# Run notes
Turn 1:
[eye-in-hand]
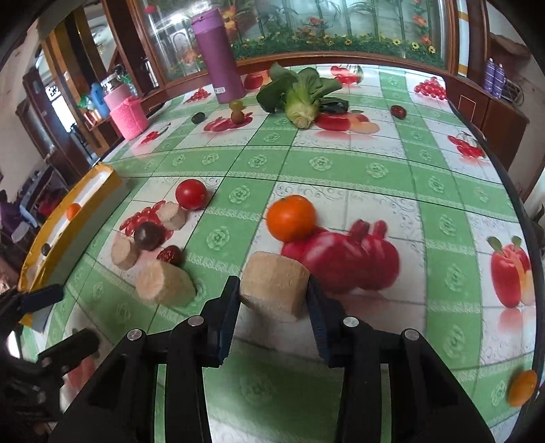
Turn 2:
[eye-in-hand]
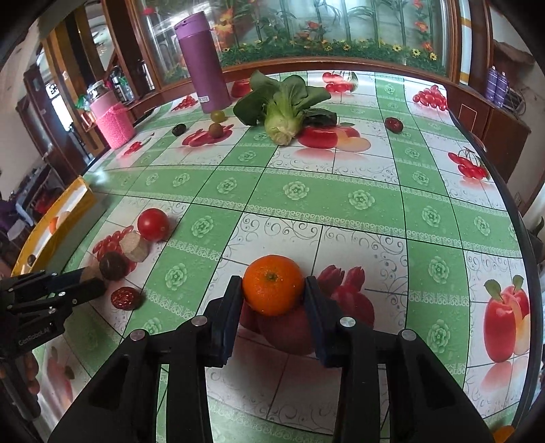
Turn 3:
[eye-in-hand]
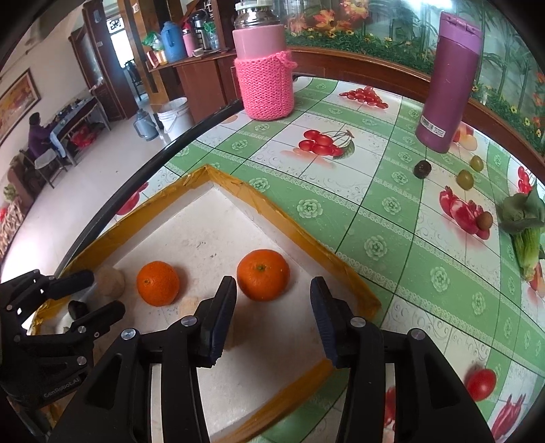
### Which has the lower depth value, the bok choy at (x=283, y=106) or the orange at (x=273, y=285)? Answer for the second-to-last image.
the orange

